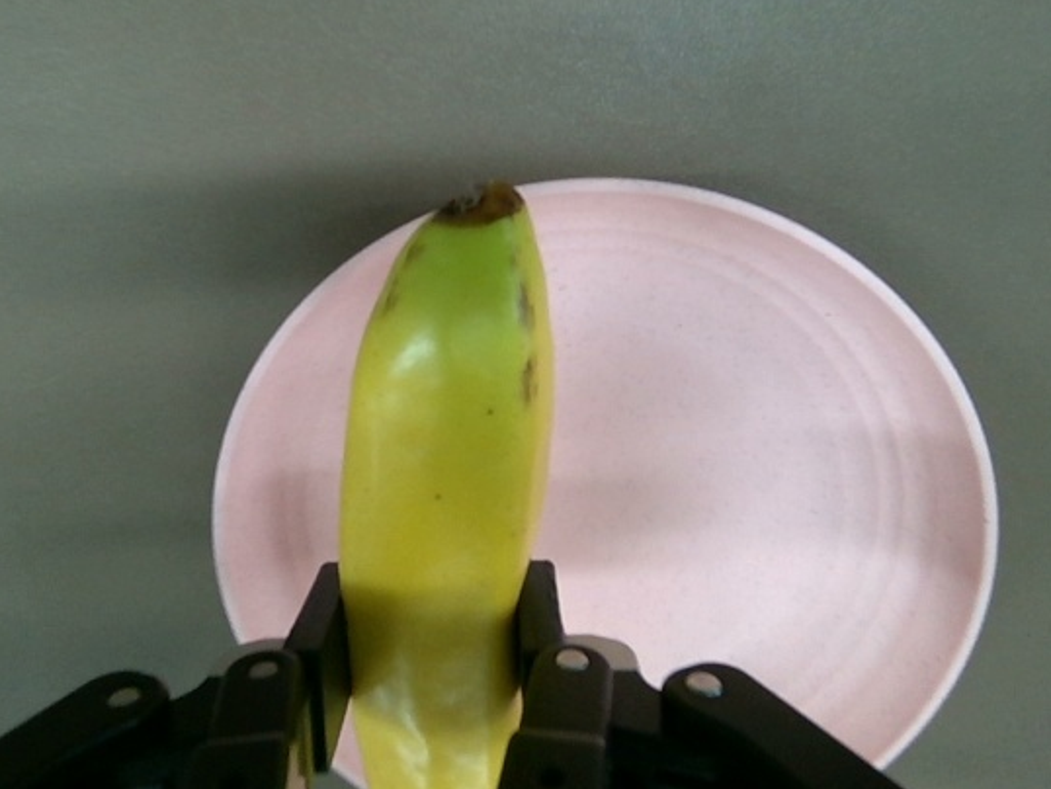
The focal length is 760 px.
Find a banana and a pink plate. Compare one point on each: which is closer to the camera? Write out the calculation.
Banana: pixel (444, 420), depth ≈ 12.1 cm
Pink plate: pixel (776, 440), depth ≈ 20.1 cm
Compare the depths: 12.1 < 20.1
Closer to the camera: banana
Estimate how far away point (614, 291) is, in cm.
19.3
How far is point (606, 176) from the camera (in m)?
0.194
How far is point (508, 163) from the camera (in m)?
0.194
